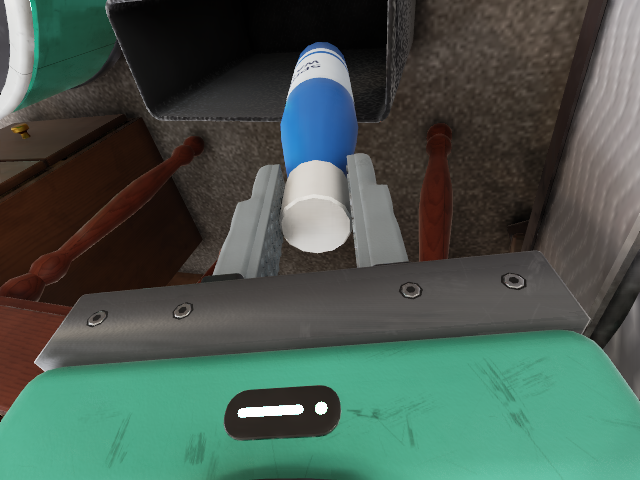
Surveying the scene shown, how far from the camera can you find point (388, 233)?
0.351 feet

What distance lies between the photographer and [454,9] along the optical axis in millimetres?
493

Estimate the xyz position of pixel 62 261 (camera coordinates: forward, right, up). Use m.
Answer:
(0.482, -0.362, -0.030)

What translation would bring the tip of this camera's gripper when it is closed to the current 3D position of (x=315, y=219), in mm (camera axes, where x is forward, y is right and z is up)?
(-27, 0, -21)

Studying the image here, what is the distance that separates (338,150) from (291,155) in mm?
23

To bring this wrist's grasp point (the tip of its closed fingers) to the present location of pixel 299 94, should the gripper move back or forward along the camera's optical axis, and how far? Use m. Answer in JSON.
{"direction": "forward", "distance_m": 0.041}

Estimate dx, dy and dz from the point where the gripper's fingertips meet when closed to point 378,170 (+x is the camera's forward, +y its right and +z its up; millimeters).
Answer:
(532, 120, 111)

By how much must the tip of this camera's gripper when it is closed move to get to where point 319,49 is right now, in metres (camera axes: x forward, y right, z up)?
(0.122, 0.001, 0.129)

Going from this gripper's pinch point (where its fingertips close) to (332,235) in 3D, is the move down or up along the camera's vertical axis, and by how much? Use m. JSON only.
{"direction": "down", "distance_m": 0.027}

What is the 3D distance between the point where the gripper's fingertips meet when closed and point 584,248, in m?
0.29

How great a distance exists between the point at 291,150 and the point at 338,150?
23mm

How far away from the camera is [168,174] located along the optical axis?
2.185 ft

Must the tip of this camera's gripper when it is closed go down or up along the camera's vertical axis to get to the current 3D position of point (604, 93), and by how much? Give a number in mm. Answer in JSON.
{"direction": "up", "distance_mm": 95}

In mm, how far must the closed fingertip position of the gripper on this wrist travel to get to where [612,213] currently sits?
252

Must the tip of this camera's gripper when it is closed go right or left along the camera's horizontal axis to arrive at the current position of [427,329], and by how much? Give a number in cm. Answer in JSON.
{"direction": "right", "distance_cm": 2.2}

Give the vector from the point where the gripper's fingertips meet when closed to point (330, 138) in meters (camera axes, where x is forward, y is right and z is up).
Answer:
(0.005, 0.007, 0.020)

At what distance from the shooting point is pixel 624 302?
26.6 cm

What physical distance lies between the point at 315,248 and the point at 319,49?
0.700ft

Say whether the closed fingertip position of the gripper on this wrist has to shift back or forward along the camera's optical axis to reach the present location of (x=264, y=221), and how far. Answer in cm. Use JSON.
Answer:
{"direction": "back", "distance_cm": 3.9}

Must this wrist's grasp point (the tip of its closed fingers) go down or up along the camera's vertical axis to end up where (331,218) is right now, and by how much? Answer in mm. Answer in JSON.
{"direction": "down", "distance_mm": 21}
